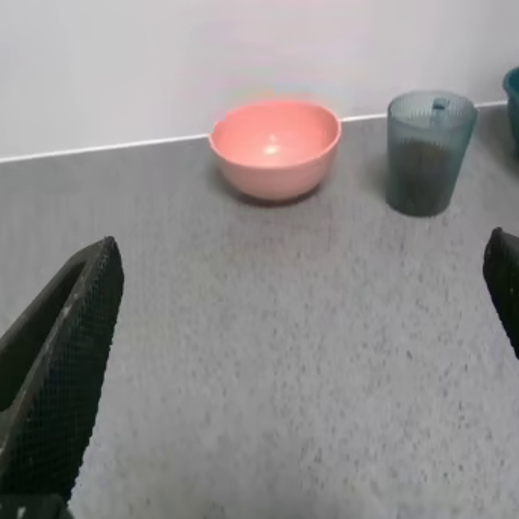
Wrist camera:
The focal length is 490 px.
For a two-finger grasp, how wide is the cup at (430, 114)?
7.2 cm.
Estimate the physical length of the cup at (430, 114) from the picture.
13.2 cm.
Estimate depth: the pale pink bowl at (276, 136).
61.6 cm.
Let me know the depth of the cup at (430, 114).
52.1 cm.
